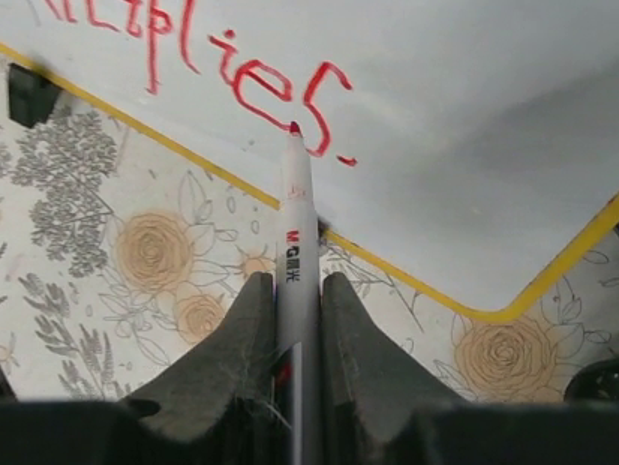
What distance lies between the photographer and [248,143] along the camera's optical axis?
0.838 feet

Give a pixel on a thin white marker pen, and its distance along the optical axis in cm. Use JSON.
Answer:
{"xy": [297, 234], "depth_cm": 14.3}

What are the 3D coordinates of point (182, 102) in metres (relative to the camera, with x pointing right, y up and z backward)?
(-0.051, 0.052, -0.257)

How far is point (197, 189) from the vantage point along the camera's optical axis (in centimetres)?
31.2

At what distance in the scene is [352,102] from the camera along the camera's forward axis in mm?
210

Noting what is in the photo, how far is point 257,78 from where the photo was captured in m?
0.225

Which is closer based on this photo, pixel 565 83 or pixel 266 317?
pixel 266 317

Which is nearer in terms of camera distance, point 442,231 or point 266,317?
point 266,317

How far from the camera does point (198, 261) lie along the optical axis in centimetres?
31.6

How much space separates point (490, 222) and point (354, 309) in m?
0.115

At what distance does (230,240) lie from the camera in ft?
1.023

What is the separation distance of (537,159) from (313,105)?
0.075 metres

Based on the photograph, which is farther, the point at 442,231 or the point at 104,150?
the point at 104,150

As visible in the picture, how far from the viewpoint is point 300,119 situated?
22.9cm

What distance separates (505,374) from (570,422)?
275 mm

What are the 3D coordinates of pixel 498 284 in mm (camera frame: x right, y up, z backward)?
(69, -19, -239)

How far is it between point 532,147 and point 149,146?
193 millimetres

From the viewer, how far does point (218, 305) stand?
316 mm
